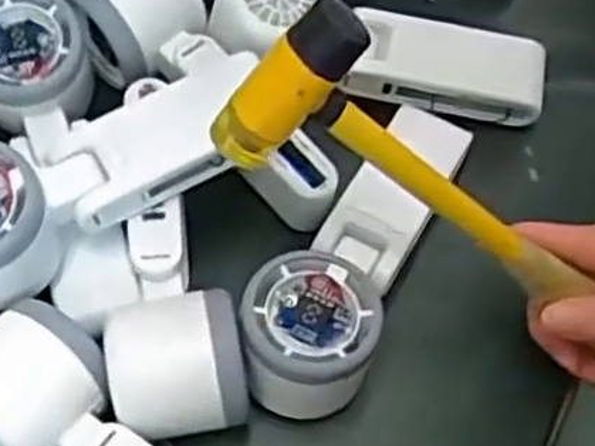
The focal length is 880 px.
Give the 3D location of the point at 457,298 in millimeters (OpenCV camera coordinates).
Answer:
(77, 37, 424)

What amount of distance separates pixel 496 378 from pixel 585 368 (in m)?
0.044

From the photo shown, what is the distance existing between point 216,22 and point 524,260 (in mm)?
183

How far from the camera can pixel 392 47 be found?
0.445m

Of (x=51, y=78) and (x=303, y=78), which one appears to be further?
(x=51, y=78)

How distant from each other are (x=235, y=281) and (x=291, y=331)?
7.9 cm

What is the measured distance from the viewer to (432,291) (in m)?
0.420

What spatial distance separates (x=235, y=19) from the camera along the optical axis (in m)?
0.418

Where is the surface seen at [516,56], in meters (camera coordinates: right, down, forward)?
(0.109, -0.082, 0.450)

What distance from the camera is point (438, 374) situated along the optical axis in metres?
0.406

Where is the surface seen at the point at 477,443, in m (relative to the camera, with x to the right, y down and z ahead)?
(0.081, 0.099, 0.389)

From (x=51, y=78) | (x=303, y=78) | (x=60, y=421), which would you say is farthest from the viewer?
(x=51, y=78)

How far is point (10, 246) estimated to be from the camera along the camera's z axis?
33.4 cm

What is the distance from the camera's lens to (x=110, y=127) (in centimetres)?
37.7

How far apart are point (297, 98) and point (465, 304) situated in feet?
0.560

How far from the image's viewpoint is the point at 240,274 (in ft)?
1.400

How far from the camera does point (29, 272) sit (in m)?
0.376

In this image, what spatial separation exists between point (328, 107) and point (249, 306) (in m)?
0.091

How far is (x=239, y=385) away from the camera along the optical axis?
35.7 centimetres

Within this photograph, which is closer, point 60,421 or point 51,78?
point 60,421

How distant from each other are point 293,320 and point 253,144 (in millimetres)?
82

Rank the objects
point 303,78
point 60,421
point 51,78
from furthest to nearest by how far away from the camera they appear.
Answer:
point 51,78 > point 60,421 > point 303,78
